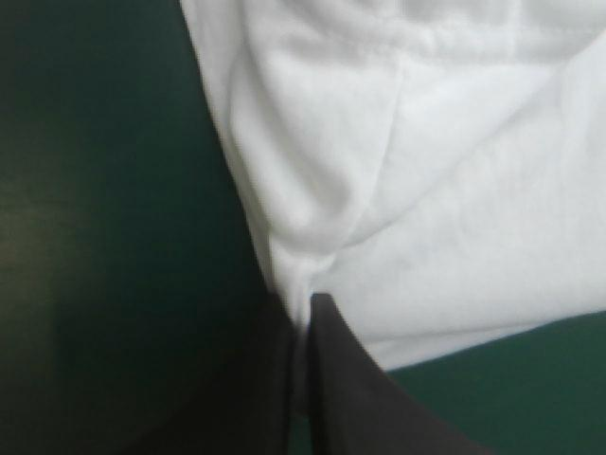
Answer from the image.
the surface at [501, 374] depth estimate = 13.3 centimetres
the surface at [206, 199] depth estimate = 11.7 centimetres
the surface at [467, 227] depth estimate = 12.6 centimetres
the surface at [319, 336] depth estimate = 9.3 centimetres
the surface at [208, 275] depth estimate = 11.9 centimetres
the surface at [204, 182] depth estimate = 11.7 centimetres
